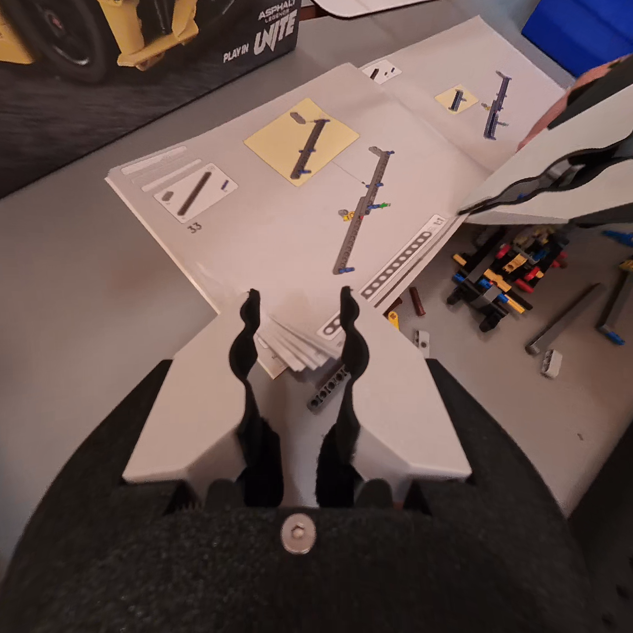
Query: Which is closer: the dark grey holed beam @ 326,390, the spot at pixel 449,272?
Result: the dark grey holed beam @ 326,390
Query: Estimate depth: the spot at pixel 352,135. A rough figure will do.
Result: about 28 cm
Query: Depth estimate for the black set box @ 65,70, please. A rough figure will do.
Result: about 17 cm
